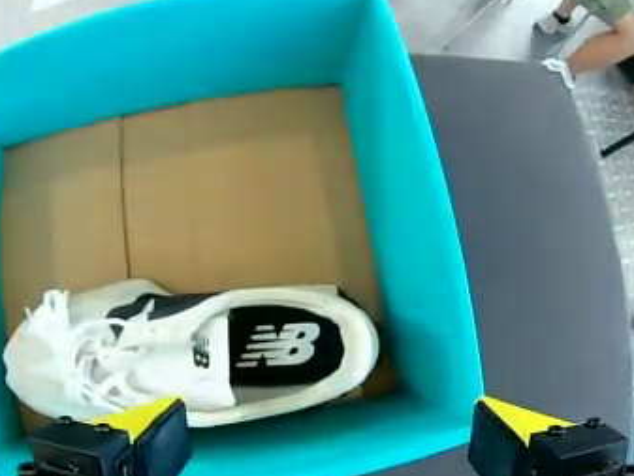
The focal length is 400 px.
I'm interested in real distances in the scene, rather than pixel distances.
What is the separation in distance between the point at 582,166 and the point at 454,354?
347mm

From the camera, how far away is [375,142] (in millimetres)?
295

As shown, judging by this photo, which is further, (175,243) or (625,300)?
(625,300)

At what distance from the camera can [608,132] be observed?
4.551ft

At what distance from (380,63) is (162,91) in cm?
19.1

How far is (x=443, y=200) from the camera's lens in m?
0.210

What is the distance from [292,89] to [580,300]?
1.237 feet

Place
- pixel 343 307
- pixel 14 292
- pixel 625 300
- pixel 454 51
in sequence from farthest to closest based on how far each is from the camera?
pixel 454 51 > pixel 625 300 > pixel 14 292 > pixel 343 307

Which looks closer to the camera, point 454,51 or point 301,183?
point 301,183

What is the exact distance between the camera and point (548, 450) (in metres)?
0.064

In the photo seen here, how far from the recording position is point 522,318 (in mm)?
353

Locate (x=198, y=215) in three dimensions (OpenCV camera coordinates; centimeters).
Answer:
(-10.1, -2.0, 32.7)

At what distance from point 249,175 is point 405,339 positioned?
0.188m

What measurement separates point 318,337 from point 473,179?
0.745 ft

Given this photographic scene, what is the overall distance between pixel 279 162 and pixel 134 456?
293 mm

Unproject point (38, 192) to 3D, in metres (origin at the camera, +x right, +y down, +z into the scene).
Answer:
(-0.267, -0.047, 0.311)

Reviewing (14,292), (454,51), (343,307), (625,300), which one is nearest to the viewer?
(343,307)

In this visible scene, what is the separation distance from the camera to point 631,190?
133.5 centimetres

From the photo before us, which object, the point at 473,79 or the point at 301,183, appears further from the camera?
the point at 473,79

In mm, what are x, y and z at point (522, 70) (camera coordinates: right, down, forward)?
(254, -214, 418)

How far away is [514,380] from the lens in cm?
33.3

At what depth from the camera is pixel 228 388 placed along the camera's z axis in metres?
0.206

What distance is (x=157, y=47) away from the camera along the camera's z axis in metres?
0.258
